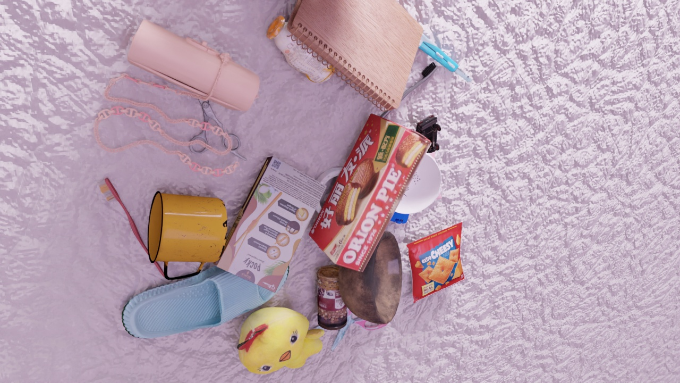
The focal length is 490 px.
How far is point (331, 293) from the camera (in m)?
0.864
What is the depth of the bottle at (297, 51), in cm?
70.7
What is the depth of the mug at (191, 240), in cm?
70.8
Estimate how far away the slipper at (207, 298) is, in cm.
78.9
